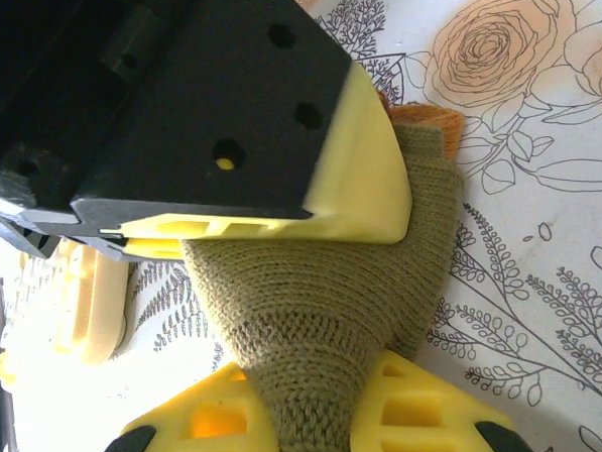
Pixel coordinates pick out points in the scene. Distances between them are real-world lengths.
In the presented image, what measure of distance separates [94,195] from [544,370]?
9.6 cm

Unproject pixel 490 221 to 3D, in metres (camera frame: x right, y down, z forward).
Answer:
(0.050, -0.001, 0.101)

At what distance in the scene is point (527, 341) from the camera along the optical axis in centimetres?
8.9

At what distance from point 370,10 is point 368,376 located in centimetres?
13.7

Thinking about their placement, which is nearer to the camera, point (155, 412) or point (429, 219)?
point (155, 412)

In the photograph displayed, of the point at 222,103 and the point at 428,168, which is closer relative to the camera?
the point at 222,103

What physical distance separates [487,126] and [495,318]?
0.173 ft

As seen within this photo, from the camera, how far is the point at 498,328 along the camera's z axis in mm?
93

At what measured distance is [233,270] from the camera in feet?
0.259

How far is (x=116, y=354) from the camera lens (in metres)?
0.206

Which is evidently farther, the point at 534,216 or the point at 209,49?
the point at 534,216

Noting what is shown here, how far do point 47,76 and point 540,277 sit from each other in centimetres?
10.6

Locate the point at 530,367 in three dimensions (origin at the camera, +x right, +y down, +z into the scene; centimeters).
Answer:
(5.2, 3.2, 8.7)

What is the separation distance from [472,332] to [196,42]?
3.50 inches

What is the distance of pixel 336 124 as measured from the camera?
0.074 metres

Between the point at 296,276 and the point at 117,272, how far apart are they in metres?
0.160

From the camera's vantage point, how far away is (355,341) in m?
0.075

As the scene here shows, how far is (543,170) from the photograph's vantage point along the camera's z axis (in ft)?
0.316

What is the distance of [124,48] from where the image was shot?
6.5cm

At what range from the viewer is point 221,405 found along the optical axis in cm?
6.9

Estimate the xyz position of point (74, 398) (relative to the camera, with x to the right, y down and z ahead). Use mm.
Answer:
(-129, 98, 223)
